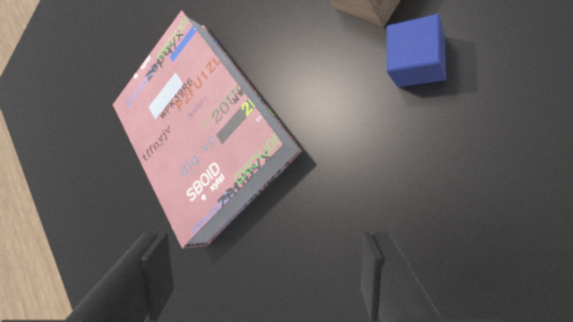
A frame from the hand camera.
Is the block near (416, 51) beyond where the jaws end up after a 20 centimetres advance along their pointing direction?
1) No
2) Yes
1)
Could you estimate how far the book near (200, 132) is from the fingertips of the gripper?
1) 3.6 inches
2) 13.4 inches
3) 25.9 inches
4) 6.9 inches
4)
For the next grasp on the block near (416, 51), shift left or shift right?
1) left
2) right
2)
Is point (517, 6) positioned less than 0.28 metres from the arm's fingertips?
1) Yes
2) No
1)
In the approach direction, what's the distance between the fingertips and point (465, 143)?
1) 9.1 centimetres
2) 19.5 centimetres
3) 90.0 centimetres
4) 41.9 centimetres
1)
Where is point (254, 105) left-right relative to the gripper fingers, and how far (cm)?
1.9 centimetres to the left
